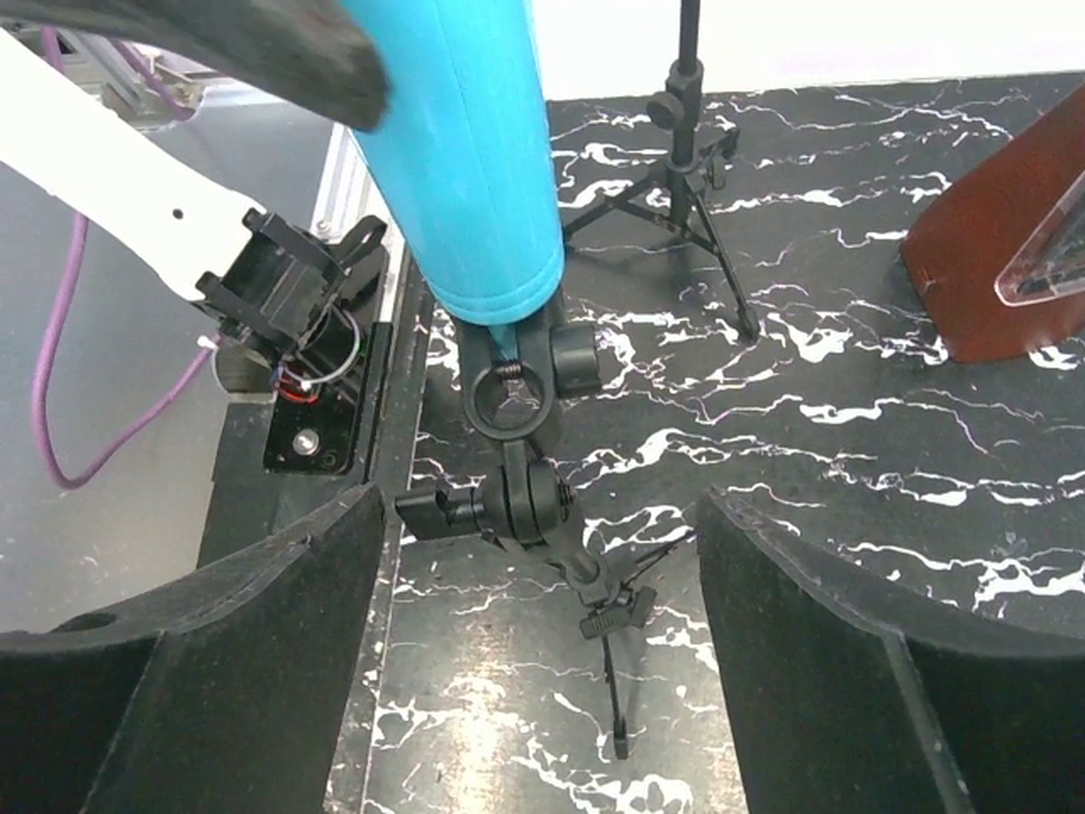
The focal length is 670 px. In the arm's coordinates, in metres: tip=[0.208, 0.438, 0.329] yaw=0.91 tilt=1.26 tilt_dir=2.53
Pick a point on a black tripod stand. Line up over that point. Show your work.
Black tripod stand: at (690, 168)
Where the gripper would land: (605, 624)
Error right in the image ≈ 0.070 m
Error up in the image ≈ 0.278 m
Image right, in the arm's axes = (cos(yaw), sin(yaw)) = (cos(0.91), sin(0.91)) = (0.614, 0.790)
Image up, in the arm's axes = (-sin(yaw), cos(yaw)) = (-0.790, 0.614)
Move = error right × image right + error up × image up = 0.070 × (0.614, 0.790) + 0.278 × (-0.790, 0.614) = (-0.177, 0.226) m
Goal = tip + move = (0.208, 0.438) + (-0.177, 0.226) = (0.031, 0.664) m
Length of the move = √((-0.177)² + 0.226²) = 0.287 m
Lined up before the move (within 0.02 m)? 0.287 ≥ 0.02, so no
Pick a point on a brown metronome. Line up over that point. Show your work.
Brown metronome: at (992, 253)
Where the gripper would land: (605, 624)
Error right in the image ≈ 0.243 m
Error up in the image ≈ 0.202 m
Image right, in the arm's axes = (cos(yaw), sin(yaw)) = (cos(0.91), sin(0.91)) = (0.614, 0.790)
Image up, in the arm's axes = (-sin(yaw), cos(yaw)) = (-0.790, 0.614)
Move = error right × image right + error up × image up = 0.243 × (0.614, 0.790) + 0.202 × (-0.790, 0.614) = (-0.010, 0.316) m
Goal = tip + move = (0.208, 0.438) + (-0.010, 0.316) = (0.198, 0.754) m
Length of the move = √((-0.010)² + 0.316²) = 0.316 m
Lined up before the move (within 0.02 m)? 0.316 ≥ 0.02, so no
